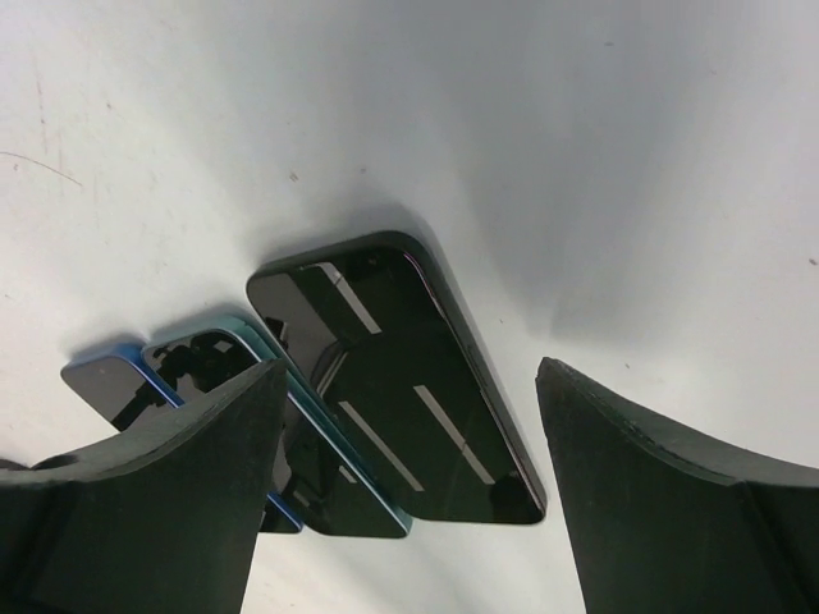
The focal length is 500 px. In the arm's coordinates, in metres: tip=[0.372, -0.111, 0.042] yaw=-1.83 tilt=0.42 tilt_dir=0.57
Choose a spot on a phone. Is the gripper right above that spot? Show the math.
Phone: pixel (367, 322)
Going straight down, the gripper lands at: (429, 330)
Error right in the picture ≈ -0.022 m
Error up in the picture ≈ -0.002 m
Picture right, in the arm's axes = (cos(yaw), sin(yaw)) = (cos(-1.83), sin(-1.83)) = (-0.256, -0.967)
Picture up, in the arm's axes = (-sin(yaw), cos(yaw)) = (0.967, -0.256)
Move = error right × picture right + error up × picture up = -0.022 × (-0.256, -0.967) + (-0.002) × (0.967, -0.256) = (0.004, 0.022) m
Target = tip + move = (0.372, -0.111) + (0.004, 0.022) = (0.376, -0.089) m
Distance to move = √(0.004² + 0.022²) = 0.022 m
Lined up (within 0.02 m)? 0.022 ≥ 0.02, so no
